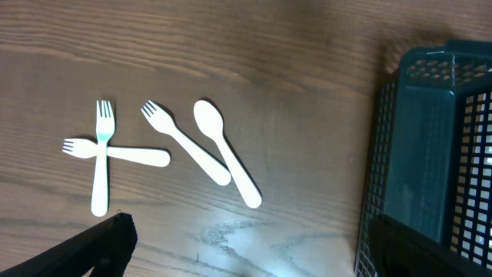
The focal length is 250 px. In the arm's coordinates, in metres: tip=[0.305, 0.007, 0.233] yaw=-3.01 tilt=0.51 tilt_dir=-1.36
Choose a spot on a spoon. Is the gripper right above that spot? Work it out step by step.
Spoon: pixel (238, 173)
Spot straight below the gripper: (254, 173)
Offset right in the picture ≈ -0.022 m
Offset up in the picture ≈ 0.000 m
Picture right, in the arm's axes = (cos(yaw), sin(yaw)) = (cos(-3.01), sin(-3.01)) = (-0.991, -0.131)
Picture up, in the arm's axes = (-sin(yaw), cos(yaw)) = (0.131, -0.991)
Move = offset right * picture right + offset up * picture up = -0.022 * (-0.991, -0.131) + 0.000 * (0.131, -0.991) = (0.022, 0.003) m
Target = tip + move = (0.305, 0.007) + (0.022, 0.003) = (0.327, 0.010) m
Distance to move = sqrt(0.022^2 + 0.003^2) = 0.022 m
Lined up (within 0.02 m)? 0.022 >= 0.02, so no
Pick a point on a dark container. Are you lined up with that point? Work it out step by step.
Dark container: pixel (430, 154)
Spot straight below the gripper: (254, 173)
Offset right in the picture ≈ 0.230 m
Offset up in the picture ≈ 0.029 m
Picture right, in the arm's axes = (cos(yaw), sin(yaw)) = (cos(-3.01), sin(-3.01)) = (-0.991, -0.131)
Picture up, in the arm's axes = (-sin(yaw), cos(yaw)) = (0.131, -0.991)
Move = offset right * picture right + offset up * picture up = 0.230 * (-0.991, -0.131) + 0.029 * (0.131, -0.991) = (-0.224, -0.059) m
Target = tip + move = (0.305, 0.007) + (-0.224, -0.059) = (0.081, -0.052) m
Distance to move = sqrt((-0.224)^2 + (-0.059)^2) = 0.232 m
Lined up (within 0.02 m)? 0.232 >= 0.02, so no
